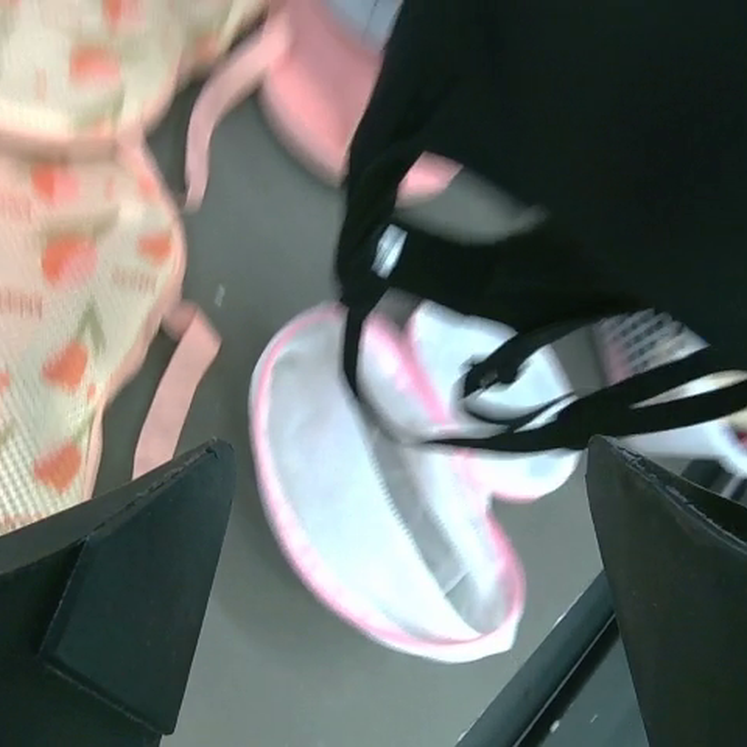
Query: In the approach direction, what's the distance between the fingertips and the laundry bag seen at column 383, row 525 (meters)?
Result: 0.051m from the fingertips.
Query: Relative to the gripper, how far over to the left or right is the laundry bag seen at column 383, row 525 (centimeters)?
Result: From here, 1.1cm to the left.
